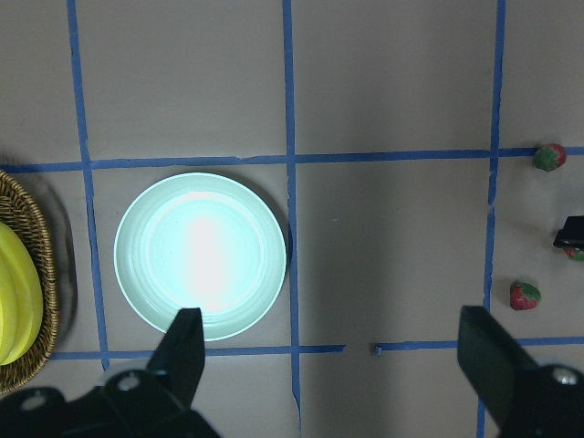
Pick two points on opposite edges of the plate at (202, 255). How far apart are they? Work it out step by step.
Physical size ≈ 20.0 cm
Opposite edges: (115, 235), (284, 275)
Apparent size = √((284 − 115)² + (275 − 235)²) = 174 px
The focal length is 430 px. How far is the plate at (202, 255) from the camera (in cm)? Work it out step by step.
Distance = focal length × physical size ÷ apparent size = 430 × 20.0 ÷ 174 = 49.4 cm
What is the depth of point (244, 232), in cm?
49.9
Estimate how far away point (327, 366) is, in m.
0.54
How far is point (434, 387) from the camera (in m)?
0.54
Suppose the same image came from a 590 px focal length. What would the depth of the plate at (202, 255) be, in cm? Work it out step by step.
Distance = focal length × physical size ÷ apparent size = 590 × 20.0 ÷ 174 = 67.8 cm
